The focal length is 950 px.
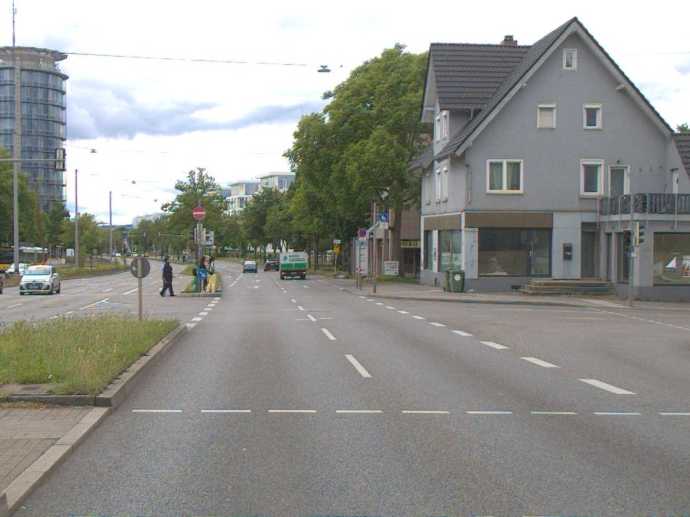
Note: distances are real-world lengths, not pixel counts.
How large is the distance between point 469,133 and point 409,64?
20131 millimetres

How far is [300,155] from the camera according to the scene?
63.0 metres

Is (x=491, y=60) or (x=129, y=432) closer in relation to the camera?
(x=129, y=432)

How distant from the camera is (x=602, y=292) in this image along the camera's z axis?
4305 centimetres

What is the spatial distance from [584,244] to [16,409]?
127 feet

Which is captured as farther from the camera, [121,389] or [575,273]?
[575,273]

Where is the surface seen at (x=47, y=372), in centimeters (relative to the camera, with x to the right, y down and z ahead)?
(-338, 123, 1066)

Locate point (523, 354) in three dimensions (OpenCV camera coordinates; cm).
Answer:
(305, 158, 1659)

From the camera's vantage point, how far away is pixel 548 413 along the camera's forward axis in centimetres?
1008

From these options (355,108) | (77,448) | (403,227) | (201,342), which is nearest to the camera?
(77,448)

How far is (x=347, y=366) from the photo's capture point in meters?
14.1

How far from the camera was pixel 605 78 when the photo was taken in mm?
44814

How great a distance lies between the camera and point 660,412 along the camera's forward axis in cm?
1035

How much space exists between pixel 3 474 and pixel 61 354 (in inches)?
231

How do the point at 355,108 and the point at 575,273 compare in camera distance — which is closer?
the point at 575,273

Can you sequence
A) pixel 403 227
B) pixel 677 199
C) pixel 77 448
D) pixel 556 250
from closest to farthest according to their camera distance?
pixel 77 448 → pixel 677 199 → pixel 556 250 → pixel 403 227

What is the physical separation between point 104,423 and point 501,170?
122ft

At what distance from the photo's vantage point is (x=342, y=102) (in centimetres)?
6193

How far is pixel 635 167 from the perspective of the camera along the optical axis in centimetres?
4502

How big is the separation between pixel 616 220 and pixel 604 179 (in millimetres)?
2737

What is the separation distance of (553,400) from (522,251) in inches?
1536

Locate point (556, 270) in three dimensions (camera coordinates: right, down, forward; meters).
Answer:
(9.74, 0.50, 44.68)

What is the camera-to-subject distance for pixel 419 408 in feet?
34.0
